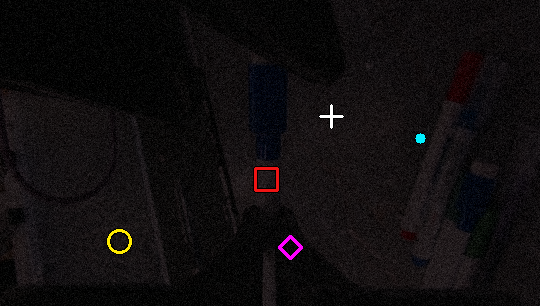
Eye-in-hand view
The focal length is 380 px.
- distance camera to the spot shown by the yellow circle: 47.7 cm
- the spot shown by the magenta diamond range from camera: 10.0 cm
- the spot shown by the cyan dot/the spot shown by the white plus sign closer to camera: the spot shown by the cyan dot
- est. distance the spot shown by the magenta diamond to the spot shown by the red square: 4.1 cm
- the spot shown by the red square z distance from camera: 13.7 cm
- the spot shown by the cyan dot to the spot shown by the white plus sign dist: 7.1 cm
